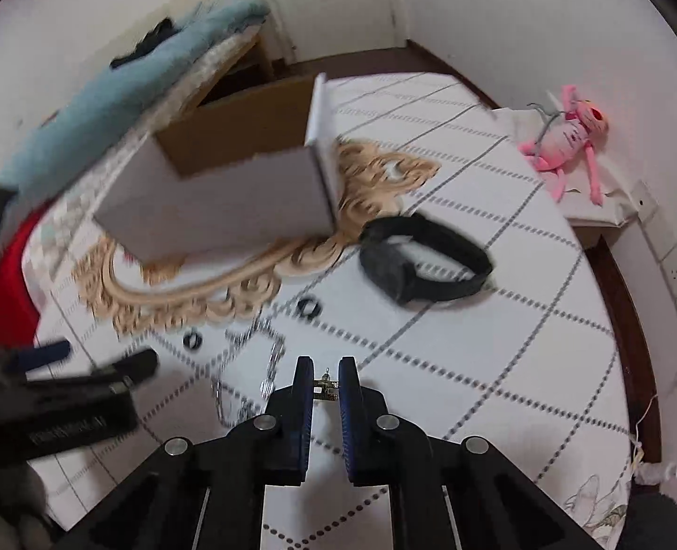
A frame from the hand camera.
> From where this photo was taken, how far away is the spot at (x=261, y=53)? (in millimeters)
That's 1571 millimeters.
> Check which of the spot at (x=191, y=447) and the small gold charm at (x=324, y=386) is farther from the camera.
The small gold charm at (x=324, y=386) is further away.
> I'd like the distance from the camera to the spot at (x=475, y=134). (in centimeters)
Its depth is about 23.2 centimeters.
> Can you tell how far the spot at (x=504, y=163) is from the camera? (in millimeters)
It's roughly 205 millimeters from the lens.
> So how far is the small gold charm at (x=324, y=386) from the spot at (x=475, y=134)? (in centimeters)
The distance is about 25.6 centimeters.
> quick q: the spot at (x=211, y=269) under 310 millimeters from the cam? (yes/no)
yes
